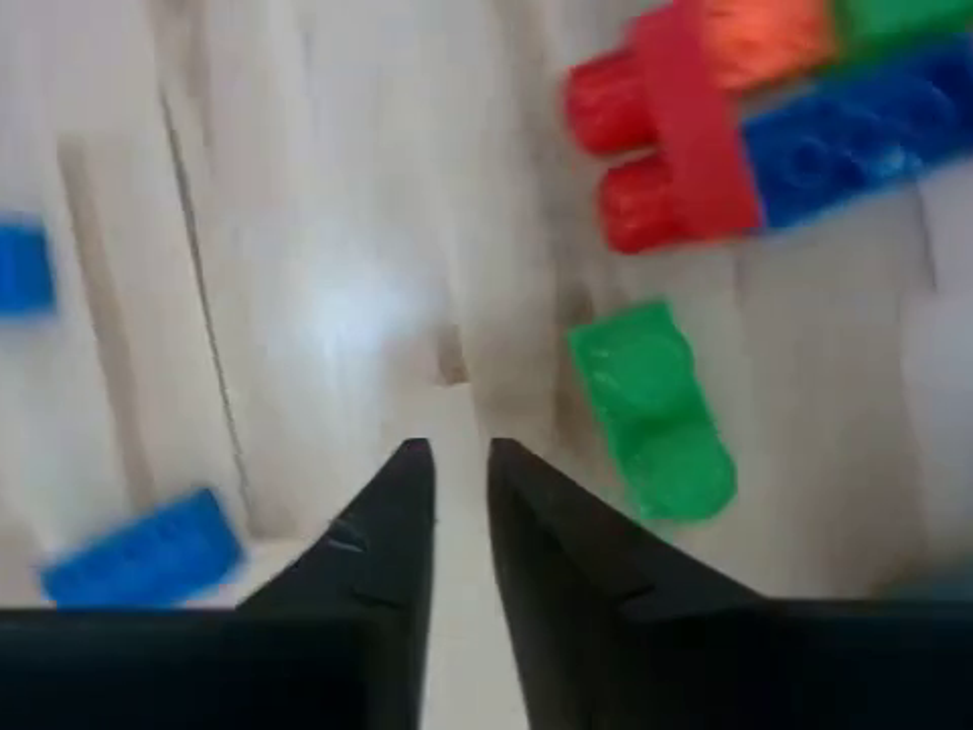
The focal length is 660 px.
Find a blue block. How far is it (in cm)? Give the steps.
Location: (892, 120)
Edges: (849, 78), (891, 183)
Size in pixels = √((891 − 849)² + (183 − 78)²) = 113 px
Actual size ≈ 3.1 cm
Distance = focal length × actual size / size in pixels = 660 × 3.1 / 113 = 18.1 cm
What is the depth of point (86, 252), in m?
0.235
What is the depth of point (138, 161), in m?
0.230
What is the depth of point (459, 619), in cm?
22.6
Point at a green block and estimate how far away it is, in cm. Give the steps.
Location: (631, 351)
Edges: (618, 315), (693, 519)
Size in pixels = √((693 − 618)² + (519 − 315)²) = 217 px
Actual size ≈ 5.9 cm
Distance = focal length × actual size / size in pixels = 660 × 5.9 / 217 = 17.9 cm
